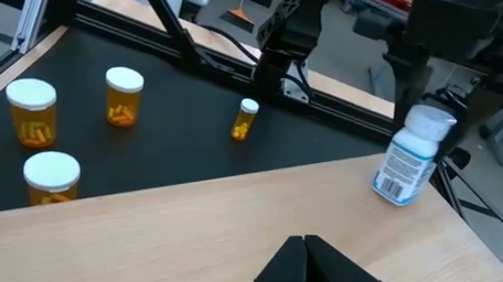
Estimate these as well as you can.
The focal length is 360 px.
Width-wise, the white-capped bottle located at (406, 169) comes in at forty-one millimetres.
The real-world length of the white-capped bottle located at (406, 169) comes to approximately ninety millimetres.
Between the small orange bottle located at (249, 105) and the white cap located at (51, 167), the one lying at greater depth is the small orange bottle.
